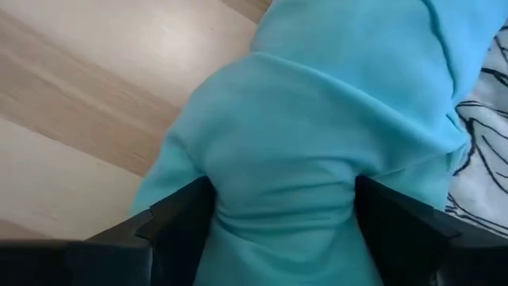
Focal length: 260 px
**Question:** Direction check: does moving the teal garment at (325, 110) to the patterned garment at (479, 191) mean going left or right in the image?
**Answer:** right

**Question:** Picture-wise, is the patterned garment at (479, 191) up or down from the teal garment at (325, 110)?
**Answer:** down

